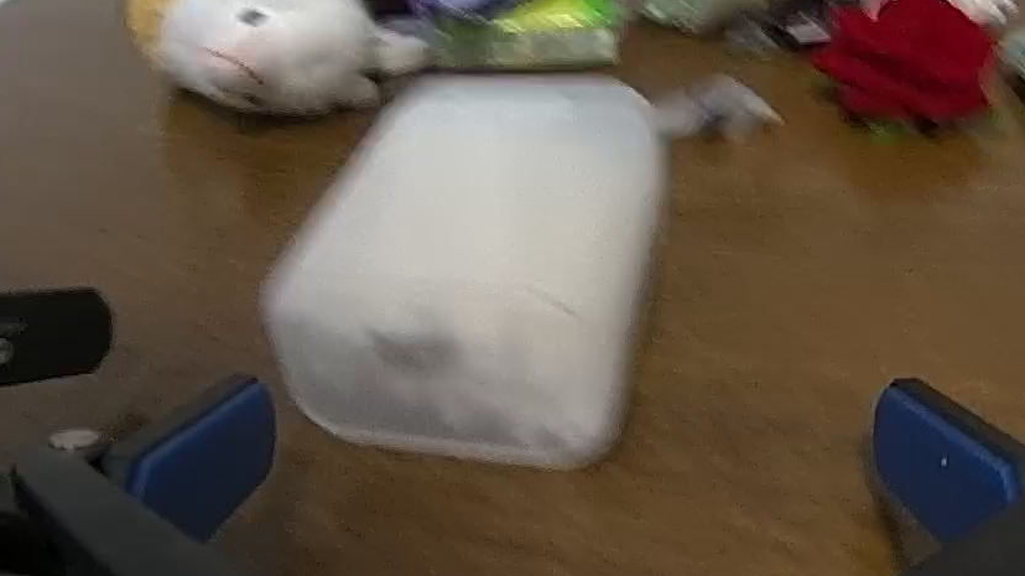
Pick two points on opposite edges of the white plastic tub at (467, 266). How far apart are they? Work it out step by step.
Physical size ≈ 6.8 cm
Opposite edges: (297, 234), (642, 283)
Size in the image = √((642 − 297)² + (283 − 234)²) = 348 px
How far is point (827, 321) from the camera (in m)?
0.202
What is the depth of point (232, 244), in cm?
24.6
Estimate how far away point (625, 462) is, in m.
0.168
